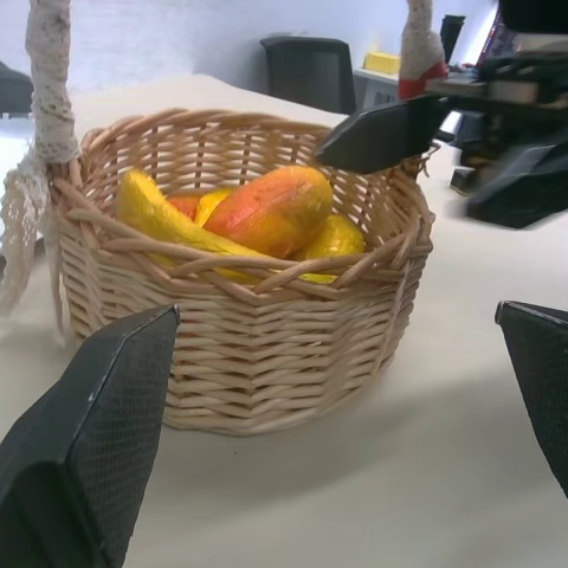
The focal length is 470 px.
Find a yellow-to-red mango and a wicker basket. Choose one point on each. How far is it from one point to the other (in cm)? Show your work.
Yellow-to-red mango: pixel (275, 213), depth ~ 25.3 cm
Wicker basket: pixel (279, 348), depth ~ 19.7 cm
Difference in the image plane ~ 6.5 cm
Depth difference = 25.3 - 19.7 = 5.6 cm
Distance = sqrt(difference in the image plane**2 + depth difference**2) = sqrt(6.5**2 + 5.6**2) = 8.6 cm
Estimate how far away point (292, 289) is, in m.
0.178
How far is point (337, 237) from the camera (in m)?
0.280
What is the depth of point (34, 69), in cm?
19.4
